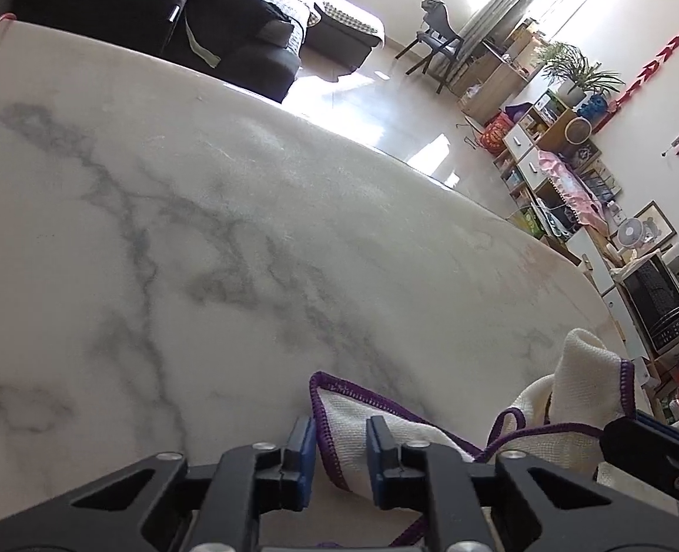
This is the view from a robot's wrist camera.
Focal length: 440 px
| pixel (448,42) depth from viewpoint (mm) | 3740 |
| microwave (x, y) | (659,299) |
| pixel (481,331) depth value (mm) | 287 |
